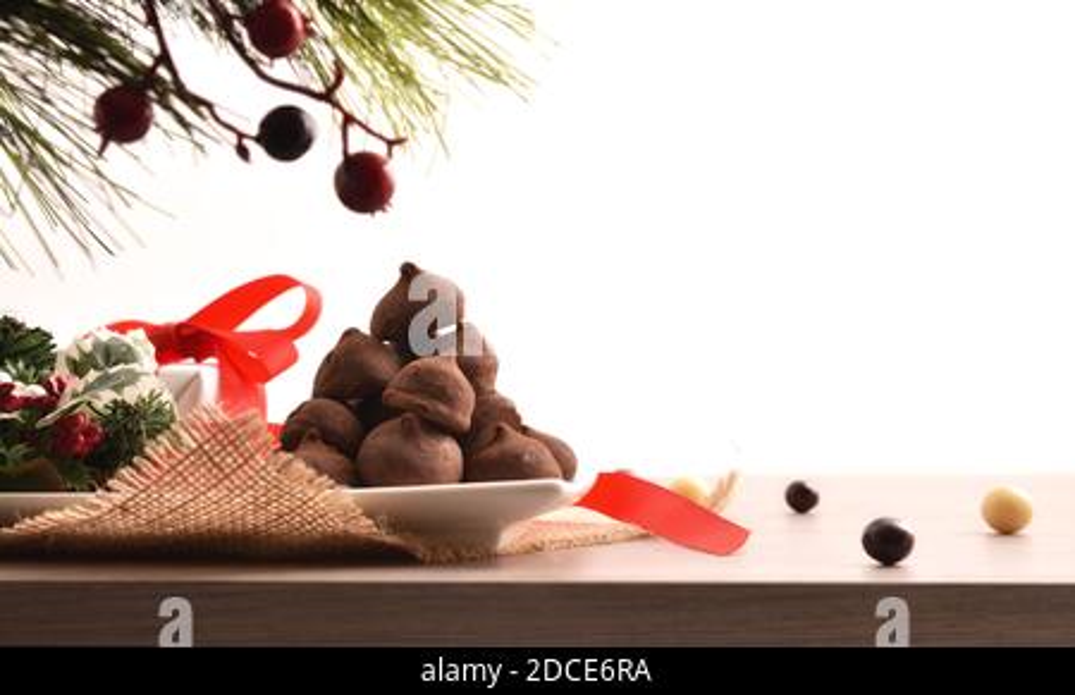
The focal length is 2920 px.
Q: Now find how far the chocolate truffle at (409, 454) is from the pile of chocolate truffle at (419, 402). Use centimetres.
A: 1.7 cm
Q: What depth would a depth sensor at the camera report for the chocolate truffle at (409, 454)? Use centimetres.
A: 90.6 cm
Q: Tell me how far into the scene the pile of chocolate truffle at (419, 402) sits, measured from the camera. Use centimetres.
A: 91.1 cm
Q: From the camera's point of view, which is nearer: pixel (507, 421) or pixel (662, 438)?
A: pixel (507, 421)
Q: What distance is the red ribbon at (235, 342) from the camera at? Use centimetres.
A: 104.0 cm
